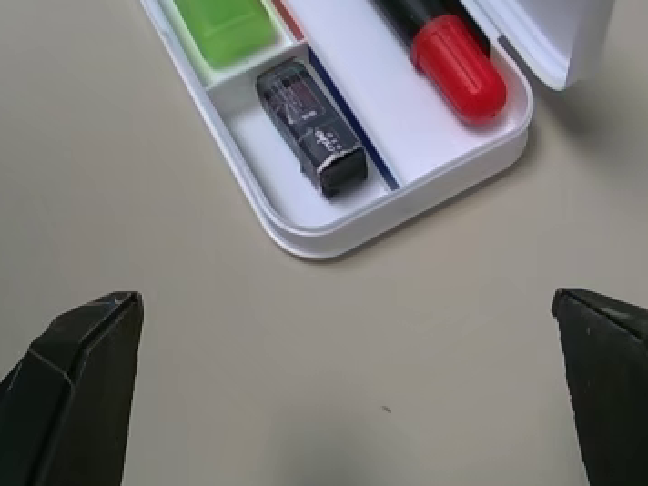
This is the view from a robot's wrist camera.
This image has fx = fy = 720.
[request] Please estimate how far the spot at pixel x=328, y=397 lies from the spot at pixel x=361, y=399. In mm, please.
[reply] 9
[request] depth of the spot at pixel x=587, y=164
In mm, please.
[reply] 213
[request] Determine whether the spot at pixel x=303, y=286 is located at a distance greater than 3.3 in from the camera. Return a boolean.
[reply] true
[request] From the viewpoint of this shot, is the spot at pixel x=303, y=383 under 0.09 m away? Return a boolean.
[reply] false
